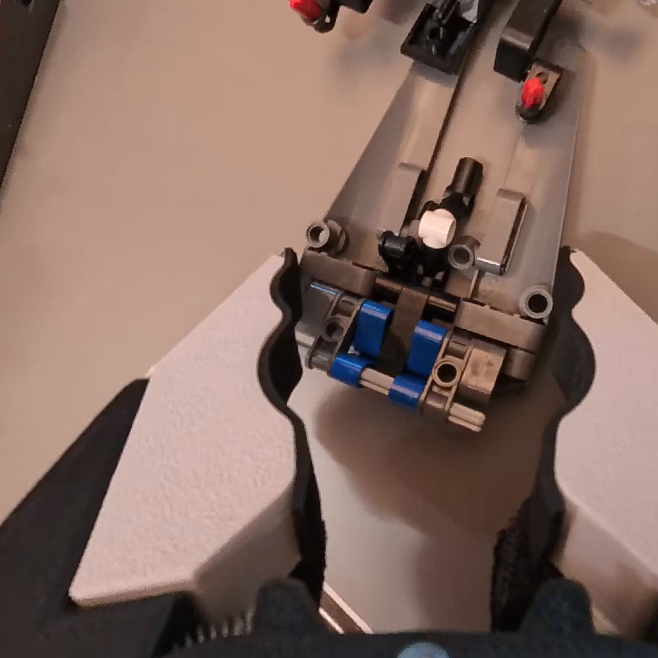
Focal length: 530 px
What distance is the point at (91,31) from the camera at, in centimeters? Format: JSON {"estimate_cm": 19}
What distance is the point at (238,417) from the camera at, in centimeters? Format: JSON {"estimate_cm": 9}
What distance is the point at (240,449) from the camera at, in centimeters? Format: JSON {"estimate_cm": 8}
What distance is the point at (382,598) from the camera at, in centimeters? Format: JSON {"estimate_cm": 16}
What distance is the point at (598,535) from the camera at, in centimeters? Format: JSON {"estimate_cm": 6}
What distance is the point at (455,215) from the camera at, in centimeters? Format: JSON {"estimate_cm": 14}
